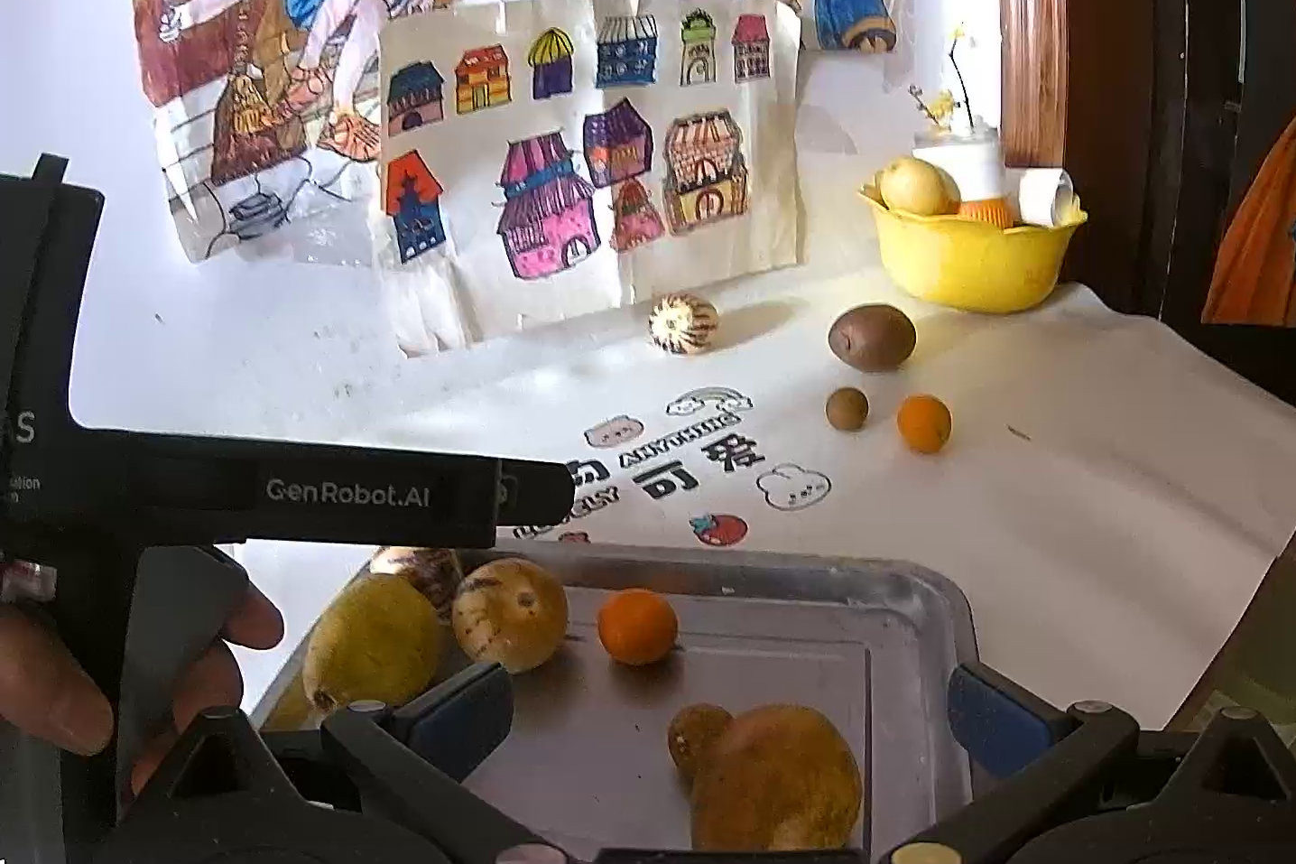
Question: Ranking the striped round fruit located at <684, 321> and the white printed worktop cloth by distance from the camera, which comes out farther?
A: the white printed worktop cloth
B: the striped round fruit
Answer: B

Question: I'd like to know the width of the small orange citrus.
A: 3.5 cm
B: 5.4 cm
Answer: A

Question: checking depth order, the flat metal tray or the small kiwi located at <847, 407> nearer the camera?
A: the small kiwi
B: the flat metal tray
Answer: B

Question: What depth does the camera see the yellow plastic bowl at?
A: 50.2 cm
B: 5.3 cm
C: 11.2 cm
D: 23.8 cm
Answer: A

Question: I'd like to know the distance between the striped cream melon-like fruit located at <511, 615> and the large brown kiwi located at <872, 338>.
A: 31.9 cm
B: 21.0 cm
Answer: A

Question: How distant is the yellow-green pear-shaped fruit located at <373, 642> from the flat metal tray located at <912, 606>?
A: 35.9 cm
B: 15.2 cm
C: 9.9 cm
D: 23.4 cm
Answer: D

